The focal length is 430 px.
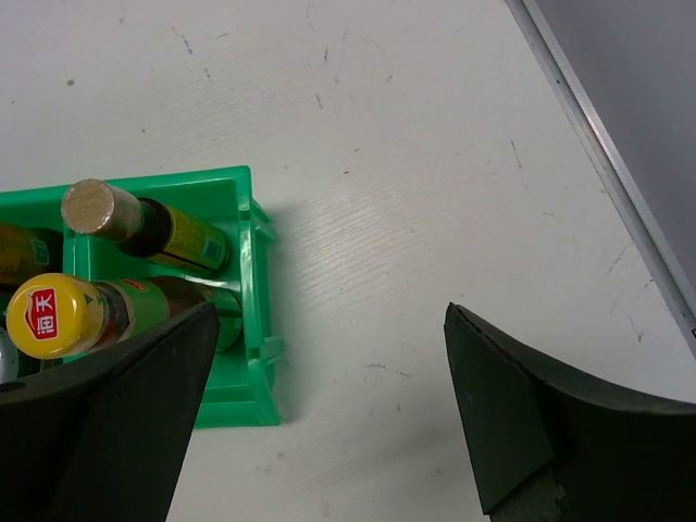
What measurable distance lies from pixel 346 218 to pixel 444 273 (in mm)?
92

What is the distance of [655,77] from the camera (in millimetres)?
335

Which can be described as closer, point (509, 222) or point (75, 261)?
point (75, 261)

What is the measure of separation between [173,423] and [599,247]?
1.122ft

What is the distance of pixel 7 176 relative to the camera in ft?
1.232

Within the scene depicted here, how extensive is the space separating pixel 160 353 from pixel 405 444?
26.9 centimetres

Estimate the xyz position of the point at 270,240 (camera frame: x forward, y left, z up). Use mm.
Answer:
(333, 61, 21)

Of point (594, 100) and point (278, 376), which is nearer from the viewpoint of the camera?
point (278, 376)

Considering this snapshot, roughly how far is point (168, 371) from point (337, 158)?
28.2 cm

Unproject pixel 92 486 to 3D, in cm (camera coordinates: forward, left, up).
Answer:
(7.8, 4.7, -4.0)

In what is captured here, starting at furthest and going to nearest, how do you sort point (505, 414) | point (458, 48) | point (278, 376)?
point (458, 48) > point (278, 376) > point (505, 414)

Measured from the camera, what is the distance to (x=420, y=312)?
0.341 m

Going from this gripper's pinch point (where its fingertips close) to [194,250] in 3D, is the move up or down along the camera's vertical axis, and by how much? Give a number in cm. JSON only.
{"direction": "up", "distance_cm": 2.8}

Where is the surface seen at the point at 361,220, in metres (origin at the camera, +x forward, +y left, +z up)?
(0.353, -0.011, 0.039)

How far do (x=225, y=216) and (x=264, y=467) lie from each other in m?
0.200

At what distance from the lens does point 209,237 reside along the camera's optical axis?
0.308 m

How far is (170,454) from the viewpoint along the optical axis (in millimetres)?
111

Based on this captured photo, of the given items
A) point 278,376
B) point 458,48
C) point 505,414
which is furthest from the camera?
point 458,48

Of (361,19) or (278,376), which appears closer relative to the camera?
(278,376)

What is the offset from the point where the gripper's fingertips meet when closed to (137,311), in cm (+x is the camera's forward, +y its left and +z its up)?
(4.5, 9.1, -0.4)

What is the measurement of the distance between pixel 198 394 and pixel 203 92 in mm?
322

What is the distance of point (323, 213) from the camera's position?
35.6 cm

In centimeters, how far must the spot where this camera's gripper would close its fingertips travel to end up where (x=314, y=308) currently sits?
19.9

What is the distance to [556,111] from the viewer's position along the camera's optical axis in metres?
0.357

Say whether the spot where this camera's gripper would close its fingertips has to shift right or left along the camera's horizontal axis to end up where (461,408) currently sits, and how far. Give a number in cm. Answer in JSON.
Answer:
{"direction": "right", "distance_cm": 4.1}

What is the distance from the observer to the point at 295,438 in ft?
1.097

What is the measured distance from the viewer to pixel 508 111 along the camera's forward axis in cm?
35.8
